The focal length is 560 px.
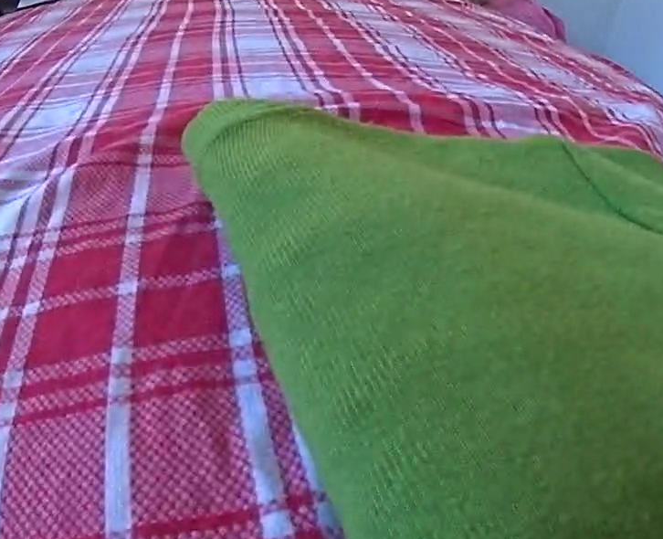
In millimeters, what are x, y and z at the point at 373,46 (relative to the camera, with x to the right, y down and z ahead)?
(32, -242, 572)

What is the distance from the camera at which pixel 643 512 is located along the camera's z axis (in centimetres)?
8.6

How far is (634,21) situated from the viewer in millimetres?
1693

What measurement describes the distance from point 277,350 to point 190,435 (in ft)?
0.111

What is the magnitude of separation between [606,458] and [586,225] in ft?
0.283

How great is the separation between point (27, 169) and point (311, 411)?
263 mm

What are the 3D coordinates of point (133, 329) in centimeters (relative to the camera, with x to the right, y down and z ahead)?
(-6.6, 1.6, 17.9)

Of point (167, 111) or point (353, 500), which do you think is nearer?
point (353, 500)

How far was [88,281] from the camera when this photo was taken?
20.1cm

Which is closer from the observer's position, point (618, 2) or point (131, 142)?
point (131, 142)

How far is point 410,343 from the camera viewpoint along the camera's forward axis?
11.6 cm

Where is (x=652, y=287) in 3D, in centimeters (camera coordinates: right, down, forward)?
(8.7, 0.2, 13.6)

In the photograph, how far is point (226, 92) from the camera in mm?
399

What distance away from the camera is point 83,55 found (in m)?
0.534

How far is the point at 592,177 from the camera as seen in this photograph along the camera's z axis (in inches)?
8.14

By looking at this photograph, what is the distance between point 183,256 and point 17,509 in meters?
0.116

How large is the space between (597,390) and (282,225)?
0.095 m

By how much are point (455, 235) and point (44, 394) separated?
0.128 metres

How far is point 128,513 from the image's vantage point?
0.121 meters

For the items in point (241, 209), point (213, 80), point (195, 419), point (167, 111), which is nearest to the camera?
point (195, 419)

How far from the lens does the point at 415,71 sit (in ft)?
1.649

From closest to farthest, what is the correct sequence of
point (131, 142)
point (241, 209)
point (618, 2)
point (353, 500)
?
point (353, 500) → point (241, 209) → point (131, 142) → point (618, 2)

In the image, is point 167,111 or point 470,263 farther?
point 167,111
